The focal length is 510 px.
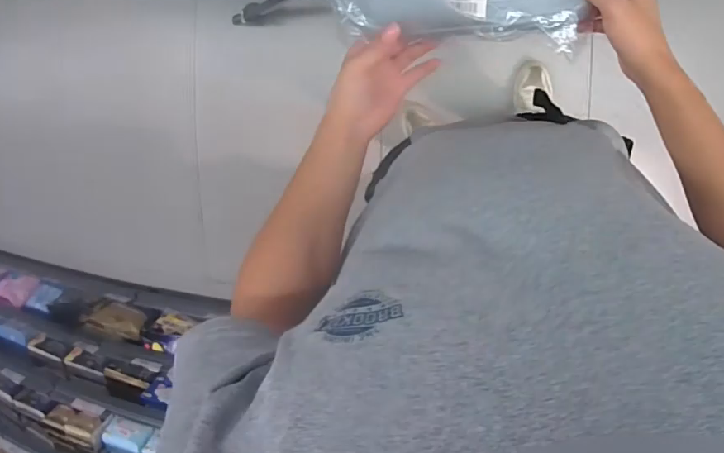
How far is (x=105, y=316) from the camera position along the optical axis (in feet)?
5.102

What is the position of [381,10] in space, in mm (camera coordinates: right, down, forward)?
(14, -199, 446)

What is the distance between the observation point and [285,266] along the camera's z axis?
18.12 inches

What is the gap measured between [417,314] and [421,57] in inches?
13.87

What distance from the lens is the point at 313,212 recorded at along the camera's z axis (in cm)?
47.6

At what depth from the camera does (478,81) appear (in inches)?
52.79

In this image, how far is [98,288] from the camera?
177.8 cm

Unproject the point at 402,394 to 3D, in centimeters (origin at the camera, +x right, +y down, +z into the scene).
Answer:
(1.6, 7.6, 22.2)

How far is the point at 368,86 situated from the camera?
0.483m

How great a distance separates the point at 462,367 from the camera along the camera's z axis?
22.5 centimetres

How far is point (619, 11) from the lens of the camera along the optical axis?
0.376 metres

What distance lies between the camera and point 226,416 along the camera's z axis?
25.2 centimetres

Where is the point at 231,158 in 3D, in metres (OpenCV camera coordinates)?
(-0.423, -0.206, 1.597)
